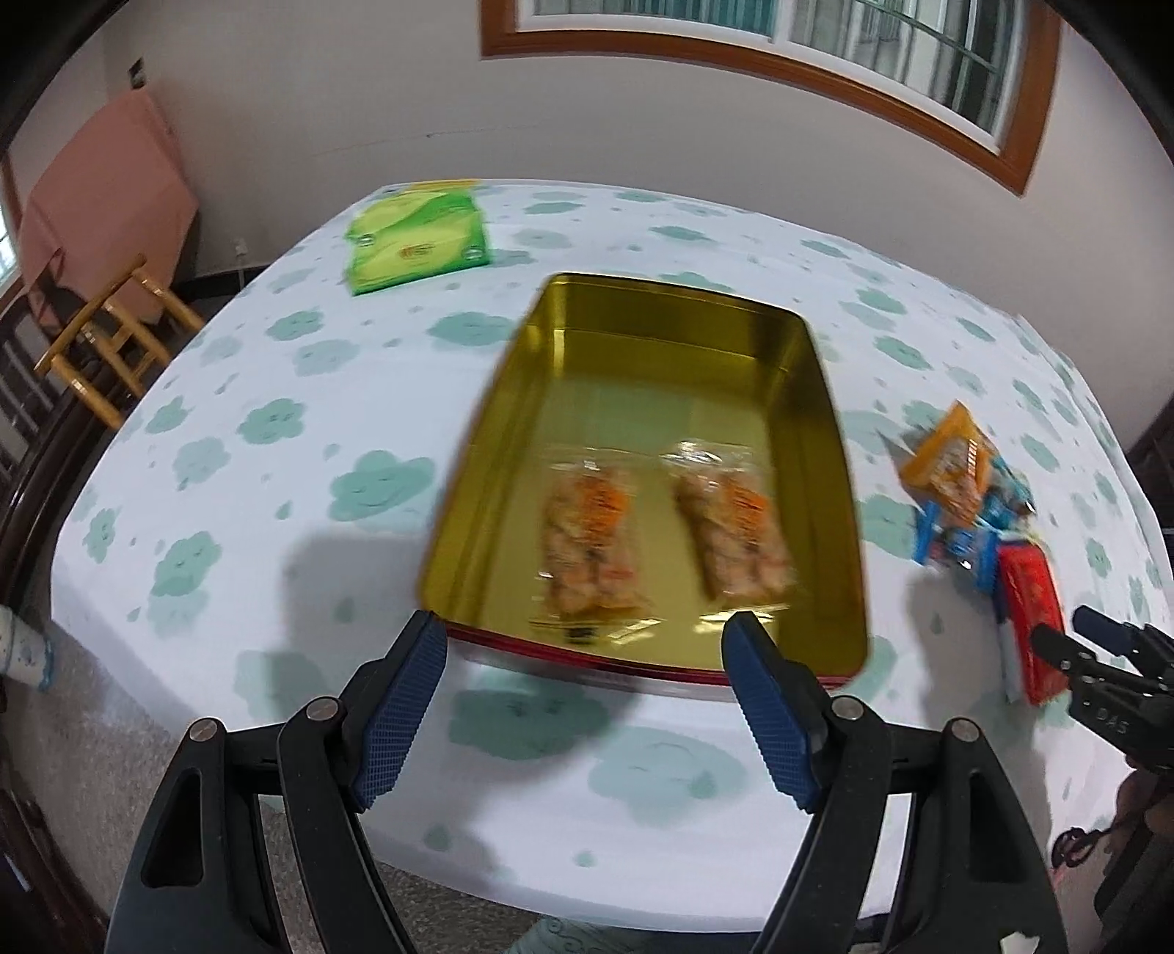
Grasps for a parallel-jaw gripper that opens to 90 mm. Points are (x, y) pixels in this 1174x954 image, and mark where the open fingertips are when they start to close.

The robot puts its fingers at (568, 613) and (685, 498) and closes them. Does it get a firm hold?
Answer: No

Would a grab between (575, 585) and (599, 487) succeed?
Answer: No

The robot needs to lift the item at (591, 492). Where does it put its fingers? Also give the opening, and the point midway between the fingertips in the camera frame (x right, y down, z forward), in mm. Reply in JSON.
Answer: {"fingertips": [[524, 543], [652, 526]], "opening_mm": 63, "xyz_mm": [3, 17, 217]}

